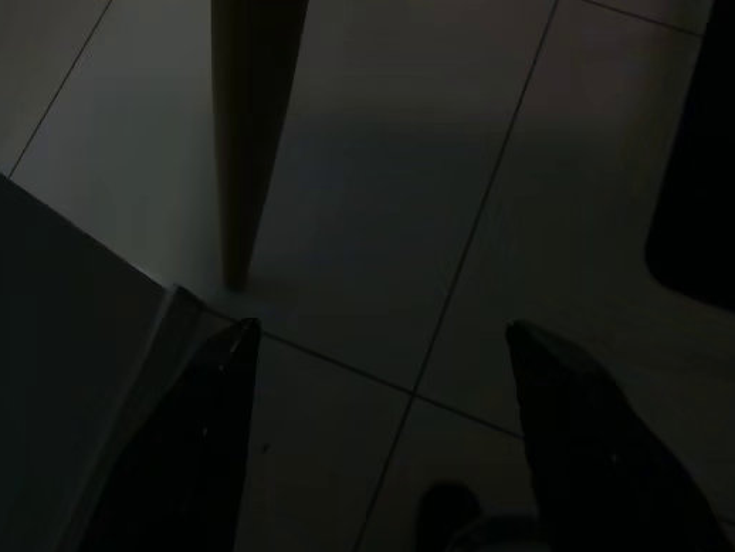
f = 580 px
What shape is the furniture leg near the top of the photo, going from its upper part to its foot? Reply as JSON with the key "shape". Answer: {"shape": "tapered"}
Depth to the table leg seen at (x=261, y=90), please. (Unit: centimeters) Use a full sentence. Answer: The camera is separated from the table leg seen at (x=261, y=90) by 33.1 centimetres.
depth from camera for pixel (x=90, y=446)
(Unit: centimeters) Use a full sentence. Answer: Pixel (x=90, y=446) appears at a camera distance of 57.0 centimetres.
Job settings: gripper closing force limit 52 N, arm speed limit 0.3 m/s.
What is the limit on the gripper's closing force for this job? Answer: The gripper's closing force limit is 52 N.
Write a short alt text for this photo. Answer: A very dark view past two black gripper fingers, with a furniture leg standing on a tiled floor.
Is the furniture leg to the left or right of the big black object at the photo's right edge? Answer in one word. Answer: Left
